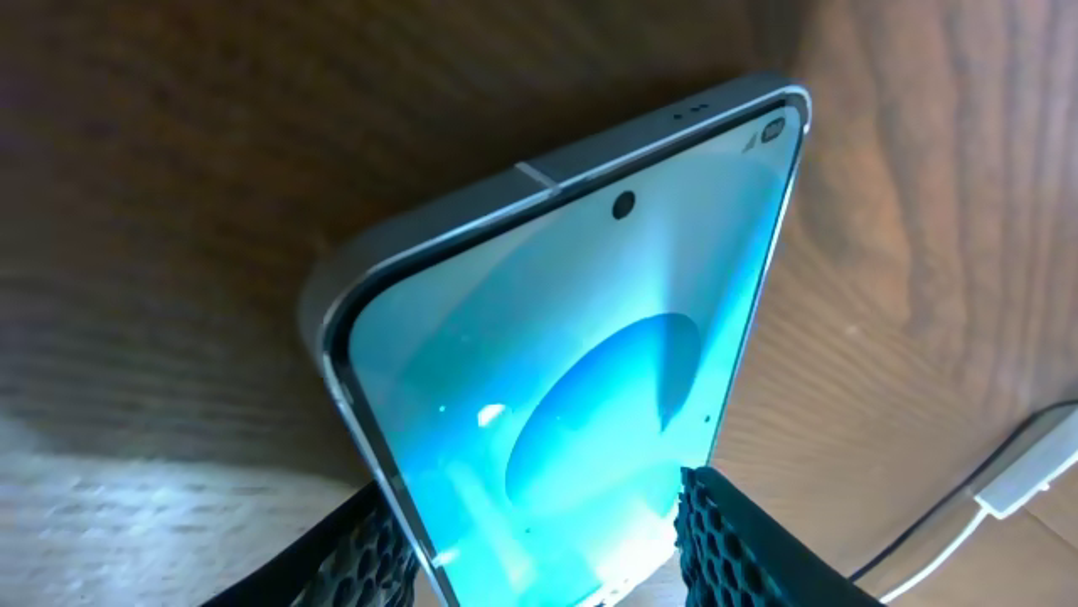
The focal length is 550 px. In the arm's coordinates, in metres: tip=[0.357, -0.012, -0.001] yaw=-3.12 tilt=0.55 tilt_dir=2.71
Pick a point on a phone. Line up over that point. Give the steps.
Phone: pixel (526, 321)
Going straight down, the gripper lands at: (538, 498)
Gap right in the picture ≈ -0.002 m
Gap up in the picture ≈ 0.042 m
Picture right, in the arm's axes = (cos(yaw), sin(yaw)) = (cos(-3.12), sin(-3.12)) = (-1.000, -0.022)
Picture up, in the arm's axes = (-sin(yaw), cos(yaw)) = (0.022, -1.000)
Move = gap right × picture right + gap up × picture up = -0.002 × (-1.000, -0.022) + 0.042 × (0.022, -1.000) = (0.003, -0.042) m
New position = tip + move = (0.357, -0.012) + (0.003, -0.042) = (0.360, -0.054) m
Distance to move = √(0.003² + (-0.042)²) = 0.042 m
Lined up before the move (within 0.02 m)? 0.042 ≥ 0.02, so no
